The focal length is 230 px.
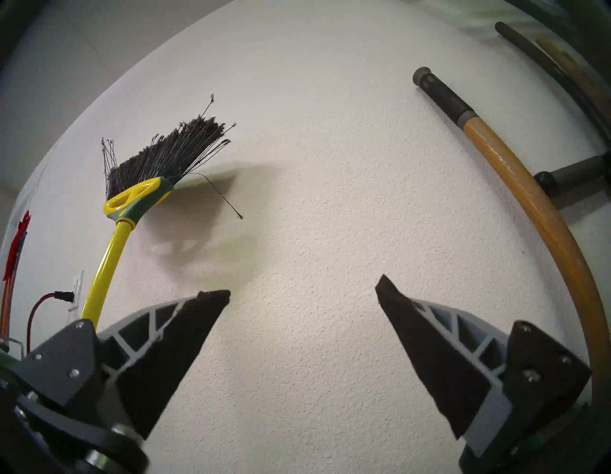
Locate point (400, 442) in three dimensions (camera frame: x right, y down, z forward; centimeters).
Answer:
(11.4, 24.3, 22.3)

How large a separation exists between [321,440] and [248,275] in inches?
10.15

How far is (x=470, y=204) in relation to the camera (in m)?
0.31

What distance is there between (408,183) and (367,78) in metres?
0.31

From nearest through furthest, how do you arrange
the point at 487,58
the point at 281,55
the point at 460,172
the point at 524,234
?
the point at 524,234, the point at 460,172, the point at 487,58, the point at 281,55

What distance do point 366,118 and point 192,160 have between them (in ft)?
1.15

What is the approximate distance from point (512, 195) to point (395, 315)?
0.34m

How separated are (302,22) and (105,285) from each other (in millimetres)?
1035

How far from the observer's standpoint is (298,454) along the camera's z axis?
9.87 inches

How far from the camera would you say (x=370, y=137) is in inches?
16.70

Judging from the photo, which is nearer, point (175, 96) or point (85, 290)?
point (85, 290)

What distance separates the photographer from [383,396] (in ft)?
0.83

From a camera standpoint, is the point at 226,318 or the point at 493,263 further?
the point at 226,318

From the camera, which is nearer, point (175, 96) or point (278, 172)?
point (278, 172)

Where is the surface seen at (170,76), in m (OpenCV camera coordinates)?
(-0.659, -0.776, 1.023)

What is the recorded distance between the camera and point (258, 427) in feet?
0.92

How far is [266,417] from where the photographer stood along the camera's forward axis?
28.3 cm

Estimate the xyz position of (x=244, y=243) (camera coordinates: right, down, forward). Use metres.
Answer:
(-0.106, 0.020, 0.418)

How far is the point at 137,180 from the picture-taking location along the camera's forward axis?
0.45m

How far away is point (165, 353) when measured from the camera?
0.07 m

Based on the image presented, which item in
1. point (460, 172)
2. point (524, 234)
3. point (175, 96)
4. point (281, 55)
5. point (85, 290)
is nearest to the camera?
point (524, 234)

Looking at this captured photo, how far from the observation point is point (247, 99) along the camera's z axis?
24.76 inches

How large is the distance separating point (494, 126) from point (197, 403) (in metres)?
0.67
